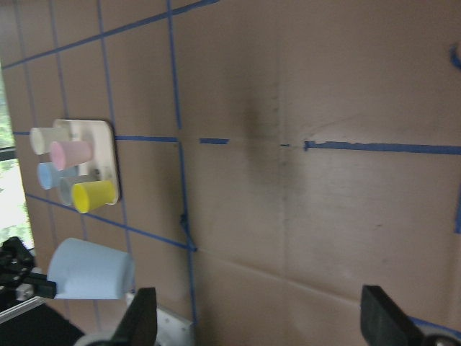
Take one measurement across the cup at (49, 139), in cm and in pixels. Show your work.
Physical size ≈ 6.5 cm
Endpoints: (49, 127), (49, 151)
Apparent size = 151 − 127 = 24 px
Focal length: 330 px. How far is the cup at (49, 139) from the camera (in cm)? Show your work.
Distance = focal length × physical size ÷ apparent size = 330 × 6.5 ÷ 24 = 89.4 cm
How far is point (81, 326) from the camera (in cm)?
121.8
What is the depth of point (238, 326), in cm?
68.6
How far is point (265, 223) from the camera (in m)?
0.585
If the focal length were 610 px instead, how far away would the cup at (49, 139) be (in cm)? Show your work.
Distance = focal length × physical size ÷ apparent size = 610 × 6.5 ÷ 24 = 165.2 cm
